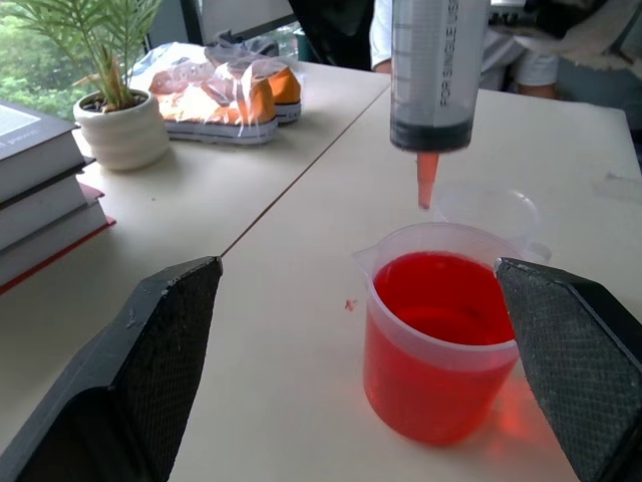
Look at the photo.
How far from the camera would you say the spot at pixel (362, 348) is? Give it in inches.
About 11.4in

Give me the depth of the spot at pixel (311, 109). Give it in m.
About 0.619m

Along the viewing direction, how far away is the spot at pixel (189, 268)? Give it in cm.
About 8.5cm

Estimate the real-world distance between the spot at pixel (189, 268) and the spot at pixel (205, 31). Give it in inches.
About 45.1in

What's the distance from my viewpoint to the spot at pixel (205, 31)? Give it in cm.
About 103.9cm

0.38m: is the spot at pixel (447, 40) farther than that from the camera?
No

